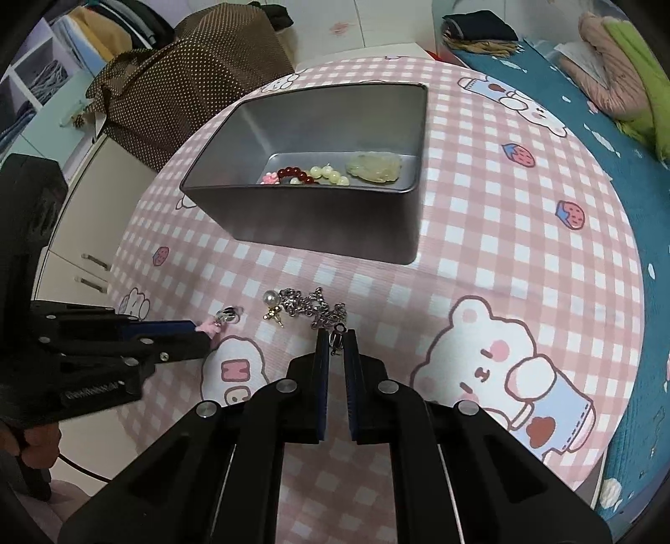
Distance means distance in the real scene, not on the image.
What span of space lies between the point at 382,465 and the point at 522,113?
323 millimetres

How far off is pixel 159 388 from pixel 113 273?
0.18 meters

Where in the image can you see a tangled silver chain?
[309, 304]

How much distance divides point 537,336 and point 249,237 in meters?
0.20

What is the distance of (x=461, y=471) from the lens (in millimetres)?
48

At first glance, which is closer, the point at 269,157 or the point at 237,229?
the point at 237,229

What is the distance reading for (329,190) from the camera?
10.3 centimetres

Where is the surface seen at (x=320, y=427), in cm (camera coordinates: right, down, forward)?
(-0.4, 4.6, 6.7)

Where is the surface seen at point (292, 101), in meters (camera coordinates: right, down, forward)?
(-0.031, -0.124, 0.157)

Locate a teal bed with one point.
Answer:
[624, 140]

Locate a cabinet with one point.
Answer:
[92,234]

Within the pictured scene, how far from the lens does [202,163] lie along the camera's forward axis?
15.0cm

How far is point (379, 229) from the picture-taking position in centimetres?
12.2

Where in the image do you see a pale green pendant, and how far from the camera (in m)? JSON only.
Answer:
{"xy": [375, 167], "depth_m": 0.175}

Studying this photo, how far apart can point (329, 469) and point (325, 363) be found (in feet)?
0.27

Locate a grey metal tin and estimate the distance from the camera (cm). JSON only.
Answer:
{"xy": [313, 225], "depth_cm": 13.8}

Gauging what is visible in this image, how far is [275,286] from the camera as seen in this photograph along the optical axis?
0.557ft

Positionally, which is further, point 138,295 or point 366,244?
point 138,295

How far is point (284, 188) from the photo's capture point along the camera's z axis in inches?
4.33

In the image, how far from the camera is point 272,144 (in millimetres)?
210

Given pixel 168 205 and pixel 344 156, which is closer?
pixel 344 156

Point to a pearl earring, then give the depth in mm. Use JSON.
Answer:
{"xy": [267, 298], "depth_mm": 166}

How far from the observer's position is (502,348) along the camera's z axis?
0.387ft
